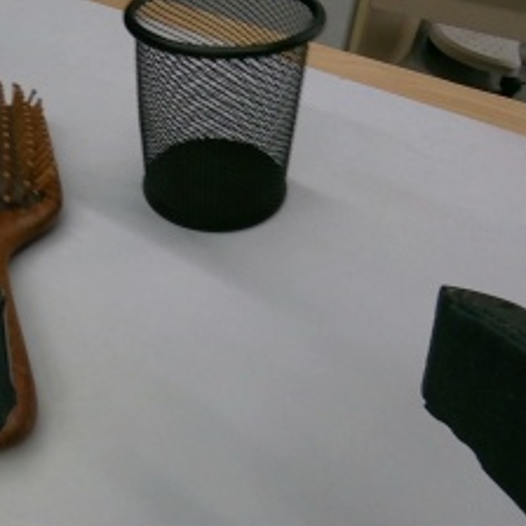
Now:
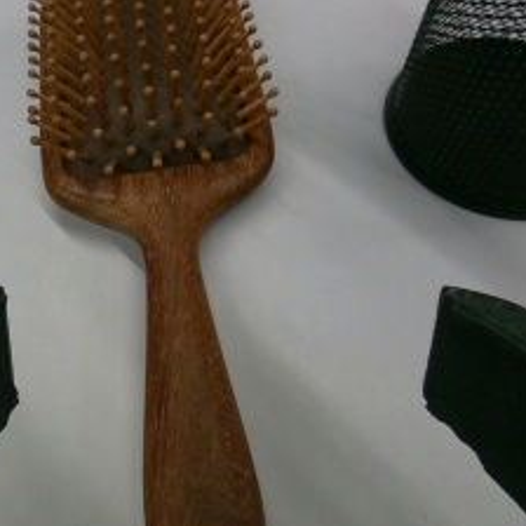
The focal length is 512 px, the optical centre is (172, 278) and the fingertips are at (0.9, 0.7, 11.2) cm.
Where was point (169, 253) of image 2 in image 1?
out of view
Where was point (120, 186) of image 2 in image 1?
out of view
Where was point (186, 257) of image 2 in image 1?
out of view
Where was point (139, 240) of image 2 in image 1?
out of view
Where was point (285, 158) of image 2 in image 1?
[76, 211]
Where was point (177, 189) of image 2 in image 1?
out of view
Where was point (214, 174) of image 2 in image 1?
[19, 215]
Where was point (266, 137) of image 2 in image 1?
[56, 194]
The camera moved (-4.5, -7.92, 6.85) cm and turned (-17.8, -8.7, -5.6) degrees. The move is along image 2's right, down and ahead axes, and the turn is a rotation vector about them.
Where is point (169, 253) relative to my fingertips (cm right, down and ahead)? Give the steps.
Same point in image 1: out of view, so can't triangulate
Estimated depth ≈ 16.0 cm
Right of the camera = (x - centre x) * depth / focal length = (169 - 172) * 16.0 / 512 = -0.1 cm
Down from the camera = (y - centre y) * depth / focal length = (253 - 278) * 16.0 / 512 = -0.8 cm
From the fingertips = (right, down, depth) - fingertips = (-0.1, -0.8, 16.0) - (0.9, 0.7, 11.2) = (-1.0, -1.5, 4.8) cm
If I closed now, would that point be between the fingertips? no
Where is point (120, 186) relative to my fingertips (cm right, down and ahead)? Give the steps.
Same point in image 1: out of view, so can't triangulate
Estimated depth ≈ 17.1 cm
Right of the camera = (x - centre x) * depth / focal length = (120 - 172) * 17.1 / 512 = -1.7 cm
Down from the camera = (y - centre y) * depth / focal length = (186 - 278) * 17.1 / 512 = -3.1 cm
From the fingertips = (right, down, depth) - fingertips = (-1.7, -3.1, 17.1) - (0.9, 0.7, 11.2) = (-2.6, -3.8, 5.9) cm
If I closed now, would that point be between the fingertips? no
